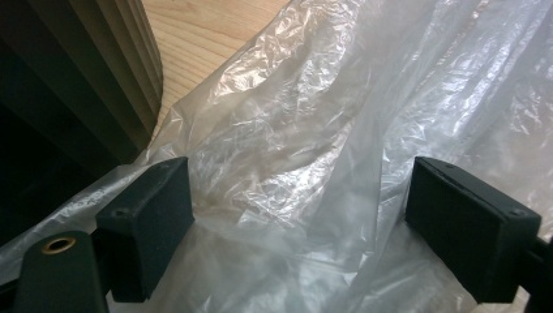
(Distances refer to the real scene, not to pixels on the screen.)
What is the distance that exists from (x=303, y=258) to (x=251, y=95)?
7.4cm

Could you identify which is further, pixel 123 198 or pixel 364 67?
pixel 364 67

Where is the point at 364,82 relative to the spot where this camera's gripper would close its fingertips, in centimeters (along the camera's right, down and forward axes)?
(3.2, -4.0, 1.7)

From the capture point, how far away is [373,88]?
127 millimetres

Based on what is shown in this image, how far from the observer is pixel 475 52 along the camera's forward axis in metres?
0.134

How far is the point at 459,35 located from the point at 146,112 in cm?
15.1

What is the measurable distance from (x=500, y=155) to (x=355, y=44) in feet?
0.261

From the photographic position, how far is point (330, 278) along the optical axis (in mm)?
91

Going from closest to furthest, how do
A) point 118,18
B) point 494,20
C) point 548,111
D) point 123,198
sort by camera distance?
point 123,198, point 118,18, point 548,111, point 494,20

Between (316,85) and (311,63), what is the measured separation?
14 mm

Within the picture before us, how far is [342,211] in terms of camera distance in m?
0.092

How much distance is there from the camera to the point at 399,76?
0.422 feet

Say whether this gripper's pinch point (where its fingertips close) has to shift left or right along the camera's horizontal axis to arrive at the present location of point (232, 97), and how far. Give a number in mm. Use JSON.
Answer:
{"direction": "left", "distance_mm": 28}

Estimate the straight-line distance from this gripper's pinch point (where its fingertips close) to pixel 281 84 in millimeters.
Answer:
46

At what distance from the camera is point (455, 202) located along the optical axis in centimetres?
6.9

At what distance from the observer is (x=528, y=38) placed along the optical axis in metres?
0.137

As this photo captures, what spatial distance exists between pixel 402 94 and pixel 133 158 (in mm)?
113

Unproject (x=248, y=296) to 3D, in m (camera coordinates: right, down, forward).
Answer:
(-0.009, 0.044, 0.088)

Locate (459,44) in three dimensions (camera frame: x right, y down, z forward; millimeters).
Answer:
(90, -54, 137)

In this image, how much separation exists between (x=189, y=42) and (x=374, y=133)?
0.106 m

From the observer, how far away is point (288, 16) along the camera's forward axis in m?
0.153

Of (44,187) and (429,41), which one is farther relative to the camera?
(429,41)

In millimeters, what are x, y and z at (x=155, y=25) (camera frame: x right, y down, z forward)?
(-65, -71, 153)

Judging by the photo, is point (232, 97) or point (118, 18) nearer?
point (118, 18)

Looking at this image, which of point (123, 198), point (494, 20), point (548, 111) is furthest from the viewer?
point (494, 20)

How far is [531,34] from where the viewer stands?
13.8 centimetres

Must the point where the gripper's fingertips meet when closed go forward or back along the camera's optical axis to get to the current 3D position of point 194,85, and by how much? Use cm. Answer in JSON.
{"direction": "forward", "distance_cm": 2.0}
